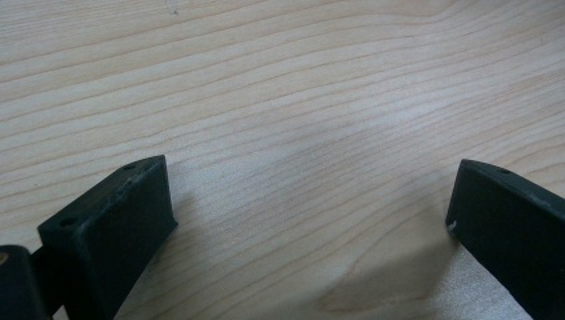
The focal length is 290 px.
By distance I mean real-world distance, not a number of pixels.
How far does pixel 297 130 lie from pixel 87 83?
9.0cm

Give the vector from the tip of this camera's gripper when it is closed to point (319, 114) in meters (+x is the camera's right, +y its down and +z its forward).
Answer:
(0.005, -0.026, 0.003)

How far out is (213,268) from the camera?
0.092m

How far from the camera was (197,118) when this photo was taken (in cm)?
11.5

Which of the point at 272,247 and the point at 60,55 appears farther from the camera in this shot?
the point at 60,55

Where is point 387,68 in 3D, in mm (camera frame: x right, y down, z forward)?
(46, -40, 126)

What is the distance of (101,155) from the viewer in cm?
10.7

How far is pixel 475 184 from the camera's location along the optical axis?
0.072 metres

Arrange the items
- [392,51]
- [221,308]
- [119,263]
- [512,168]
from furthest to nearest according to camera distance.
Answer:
[392,51] > [512,168] > [221,308] > [119,263]

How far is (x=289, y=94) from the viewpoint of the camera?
120 mm

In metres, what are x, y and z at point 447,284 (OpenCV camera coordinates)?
(0.052, 0.039, 0.091)

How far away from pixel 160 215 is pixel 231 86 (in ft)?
0.207

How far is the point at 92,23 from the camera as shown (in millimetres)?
134

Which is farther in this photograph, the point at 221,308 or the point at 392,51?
the point at 392,51

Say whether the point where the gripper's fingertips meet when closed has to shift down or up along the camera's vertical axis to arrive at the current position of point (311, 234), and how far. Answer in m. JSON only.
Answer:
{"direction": "down", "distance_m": 0.017}

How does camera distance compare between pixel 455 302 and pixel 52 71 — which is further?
pixel 52 71

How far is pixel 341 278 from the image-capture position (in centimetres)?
9.1

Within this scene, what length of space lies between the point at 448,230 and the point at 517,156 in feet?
0.142

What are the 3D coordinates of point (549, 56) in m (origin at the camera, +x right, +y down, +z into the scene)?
(0.121, -0.047, 0.131)

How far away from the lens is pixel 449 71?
12.6 centimetres

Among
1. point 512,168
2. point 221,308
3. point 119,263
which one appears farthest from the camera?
point 512,168

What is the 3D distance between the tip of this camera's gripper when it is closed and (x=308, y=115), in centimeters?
2.6

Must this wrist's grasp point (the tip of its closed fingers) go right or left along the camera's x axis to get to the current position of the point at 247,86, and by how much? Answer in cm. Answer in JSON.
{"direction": "left", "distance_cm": 2.4}

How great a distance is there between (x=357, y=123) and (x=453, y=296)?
67 millimetres

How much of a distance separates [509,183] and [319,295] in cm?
5.9

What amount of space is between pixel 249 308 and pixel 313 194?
1.65 inches

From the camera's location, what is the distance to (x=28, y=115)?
113mm
